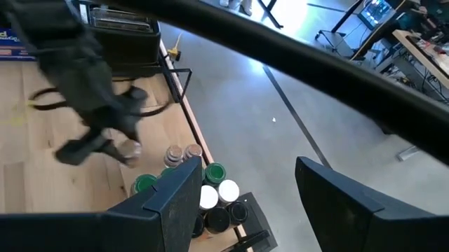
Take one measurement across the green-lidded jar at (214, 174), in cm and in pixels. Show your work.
Physical span ≈ 4.9 cm
Edges: (214, 186), (216, 162)
Span in pixels = √((216 − 214)² + (186 − 162)²) = 24 px
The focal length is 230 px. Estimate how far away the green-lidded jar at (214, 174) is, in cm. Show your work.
Distance from the camera = focal length × physical span / span in pixels = 230 × 4.9 / 24 = 47.0 cm
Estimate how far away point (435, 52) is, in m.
2.222
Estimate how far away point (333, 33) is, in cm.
333.0
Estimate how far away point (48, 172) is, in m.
0.485
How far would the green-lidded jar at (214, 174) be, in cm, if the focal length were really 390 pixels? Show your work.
Distance from the camera = focal length × physical span / span in pixels = 390 × 4.9 / 24 = 79.6 cm
